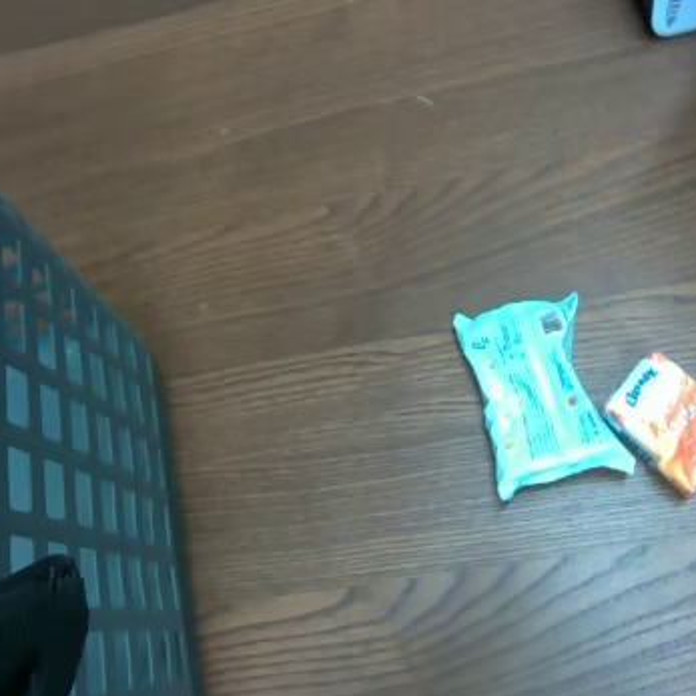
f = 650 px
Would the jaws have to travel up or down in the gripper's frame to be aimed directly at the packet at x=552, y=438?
It's down.

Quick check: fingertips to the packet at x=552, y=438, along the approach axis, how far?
261 millimeters along the approach axis.

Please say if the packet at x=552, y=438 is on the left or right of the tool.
Pretty sure it's right.

